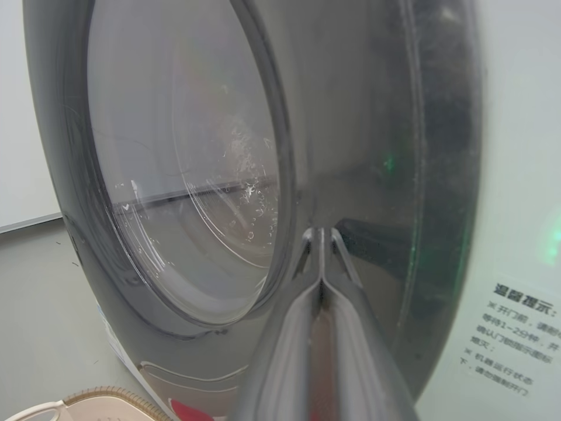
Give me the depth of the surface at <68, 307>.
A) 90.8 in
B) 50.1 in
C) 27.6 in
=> C
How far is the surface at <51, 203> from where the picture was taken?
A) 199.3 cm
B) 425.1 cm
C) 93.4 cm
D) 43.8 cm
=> C
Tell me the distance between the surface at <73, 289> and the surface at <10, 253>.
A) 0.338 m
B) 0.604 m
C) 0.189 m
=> A
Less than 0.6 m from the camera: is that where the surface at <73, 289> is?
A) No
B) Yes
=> A
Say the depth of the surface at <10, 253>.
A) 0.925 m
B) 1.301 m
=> A
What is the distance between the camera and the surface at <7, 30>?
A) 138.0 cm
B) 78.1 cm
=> B
